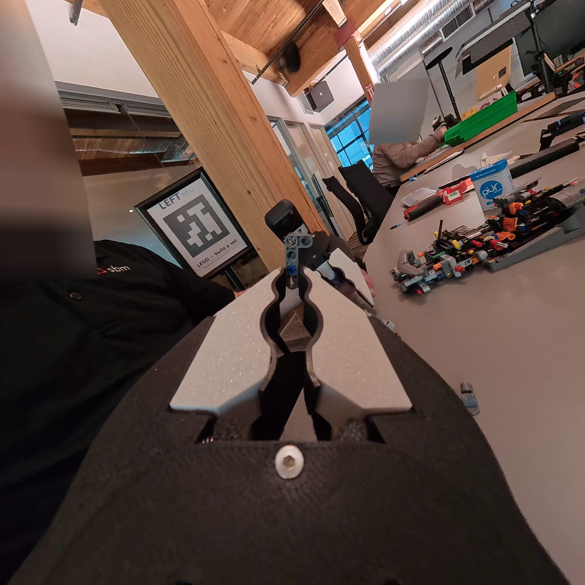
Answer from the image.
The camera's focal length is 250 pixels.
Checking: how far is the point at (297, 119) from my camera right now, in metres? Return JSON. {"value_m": 4.552}
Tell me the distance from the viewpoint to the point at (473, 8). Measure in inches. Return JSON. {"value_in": 185.4}
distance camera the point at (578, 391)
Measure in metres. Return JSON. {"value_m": 0.147}
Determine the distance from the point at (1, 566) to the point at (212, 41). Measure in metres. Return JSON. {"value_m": 0.930}
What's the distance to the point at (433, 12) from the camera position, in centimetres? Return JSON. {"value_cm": 446.5}
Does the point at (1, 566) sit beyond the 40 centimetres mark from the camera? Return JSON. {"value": false}
